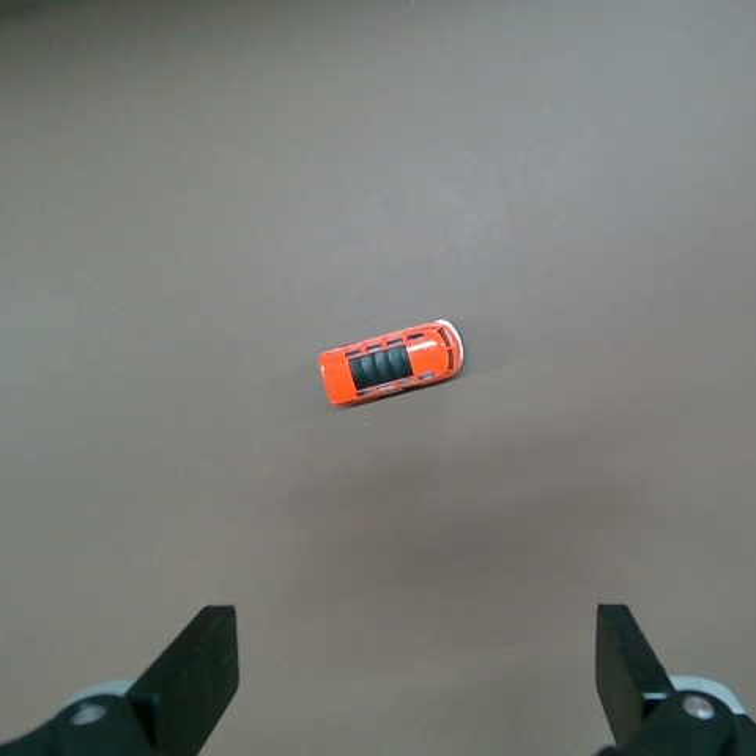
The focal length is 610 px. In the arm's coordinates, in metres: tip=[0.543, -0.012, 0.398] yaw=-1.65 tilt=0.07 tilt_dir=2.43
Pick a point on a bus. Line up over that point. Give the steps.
Bus: pixel (392, 363)
Going straight down, the gripper lands at: (464, 389)
Error right in the image ~ -0.057 m
Error up in the image ~ 0.031 m
Image right, in the arm's axes = (cos(yaw), sin(yaw)) = (cos(-1.65), sin(-1.65)) = (-0.079, -0.997)
Image up, in the arm's axes = (-sin(yaw), cos(yaw)) = (0.997, -0.079)
Move = error right * image right + error up * image up = -0.057 * (-0.079, -0.997) + 0.031 * (0.997, -0.079) = (0.035, 0.054) m
New position = tip + move = (0.543, -0.012) + (0.035, 0.054) = (0.578, 0.042) m
Distance to move = sqrt(0.035**2 + 0.054**2) = 0.064 m
Already lined up (within 0.02 m)? 0.064 >= 0.02, so no
